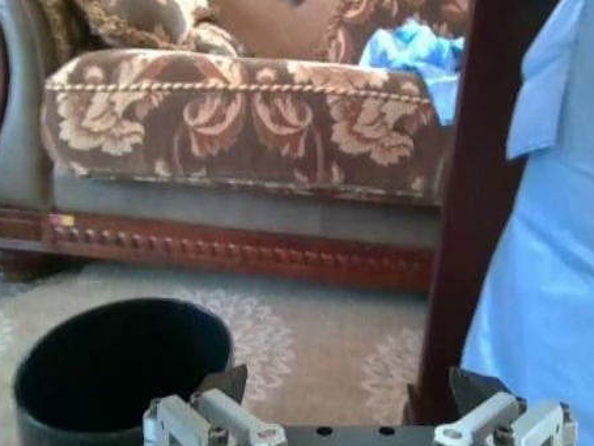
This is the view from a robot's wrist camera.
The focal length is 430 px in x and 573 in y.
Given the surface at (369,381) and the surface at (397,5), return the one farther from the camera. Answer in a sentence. That would be the surface at (397,5).
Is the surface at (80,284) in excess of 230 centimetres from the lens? no
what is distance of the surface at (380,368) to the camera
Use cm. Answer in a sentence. It's about 95.1 centimetres away.
